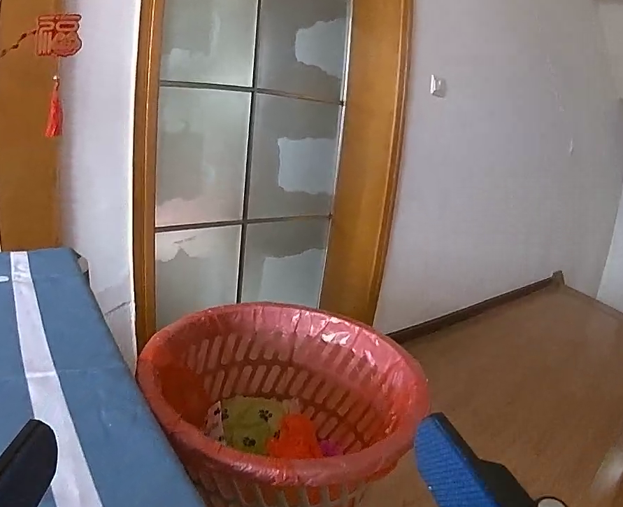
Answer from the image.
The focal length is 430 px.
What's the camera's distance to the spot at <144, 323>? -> 117.0cm
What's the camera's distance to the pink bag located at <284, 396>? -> 55.3cm
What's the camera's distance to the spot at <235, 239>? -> 167.1cm
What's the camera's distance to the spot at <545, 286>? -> 339.3cm
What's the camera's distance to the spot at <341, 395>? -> 52.4cm
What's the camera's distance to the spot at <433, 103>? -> 174.0cm
